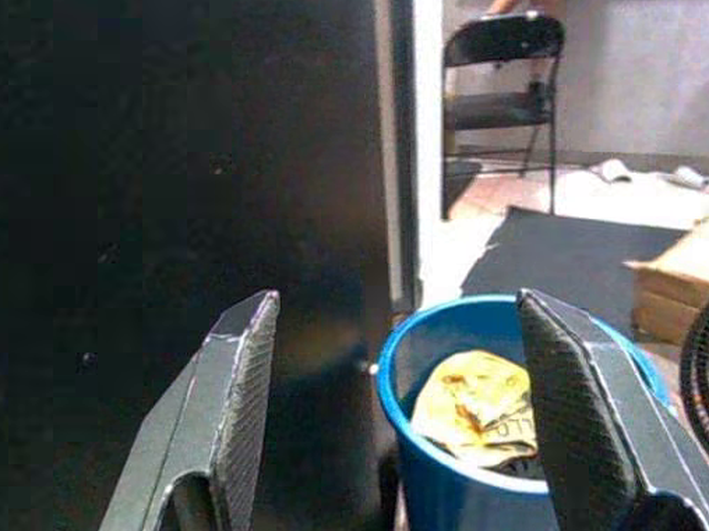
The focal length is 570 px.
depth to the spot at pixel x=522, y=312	11.1cm
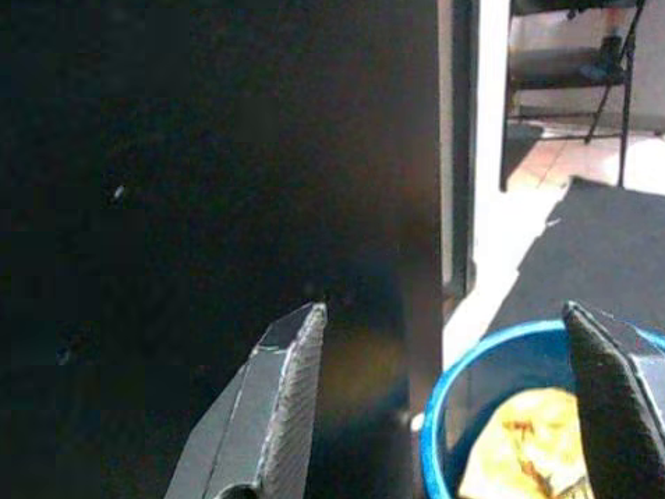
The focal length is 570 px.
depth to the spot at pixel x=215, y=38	23.6cm
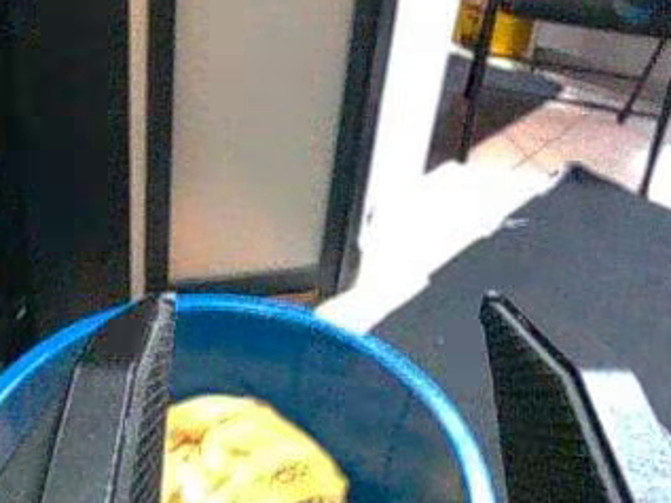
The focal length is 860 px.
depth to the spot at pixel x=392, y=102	135.8cm
